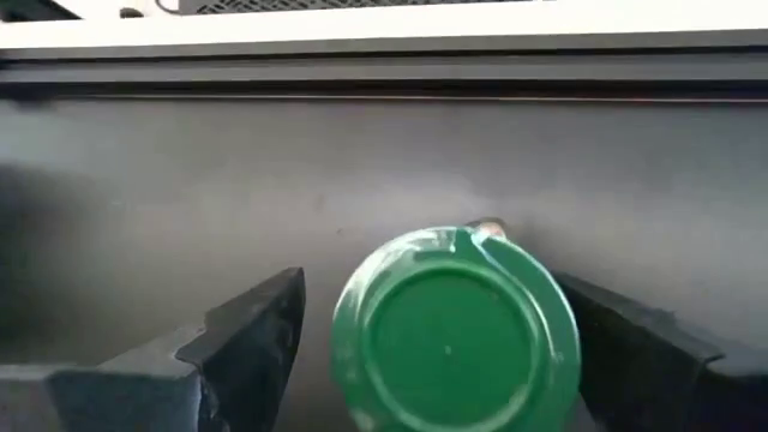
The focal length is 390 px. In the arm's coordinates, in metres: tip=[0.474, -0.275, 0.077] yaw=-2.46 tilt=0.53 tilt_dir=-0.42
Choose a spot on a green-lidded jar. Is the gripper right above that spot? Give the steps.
Green-lidded jar: at (454, 336)
Going straight down, the gripper lands at: (429, 285)
Error right in the image ≈ 0.010 m
Error up in the image ≈ -0.007 m
Image right, in the arm's axes = (cos(yaw), sin(yaw)) = (cos(-2.46), sin(-2.46)) = (-0.777, -0.630)
Image up, in the arm's axes = (-sin(yaw), cos(yaw)) = (0.630, -0.777)
Move = error right × image right + error up × image up = 0.010 × (-0.777, -0.630) + (-0.007) × (0.630, -0.777) = (-0.012, -0.001) m
Goal = tip + move = (0.474, -0.275) + (-0.012, -0.001) = (0.462, -0.276) m
Length of the move = √((-0.012)² + (-0.001)²) = 0.012 m
Lined up (within 0.02 m)? 0.012 < 0.02, so yes
